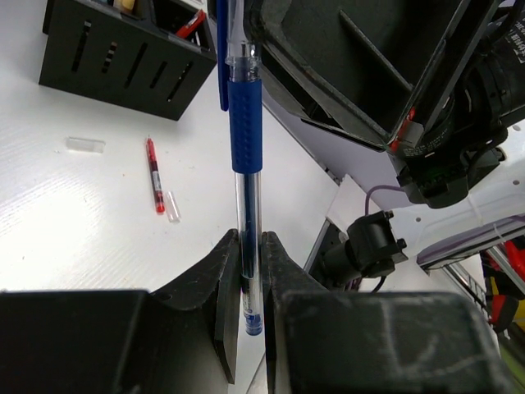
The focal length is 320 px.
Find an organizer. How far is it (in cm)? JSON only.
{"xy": [108, 55], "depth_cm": 39.0}
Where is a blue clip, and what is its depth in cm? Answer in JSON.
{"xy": [225, 26], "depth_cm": 9.2}
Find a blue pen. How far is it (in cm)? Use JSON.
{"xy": [239, 57], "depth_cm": 9.1}
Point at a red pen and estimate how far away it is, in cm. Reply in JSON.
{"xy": [152, 158], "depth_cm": 43.9}
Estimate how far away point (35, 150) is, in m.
0.352
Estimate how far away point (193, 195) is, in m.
0.460
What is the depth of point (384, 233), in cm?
45.4
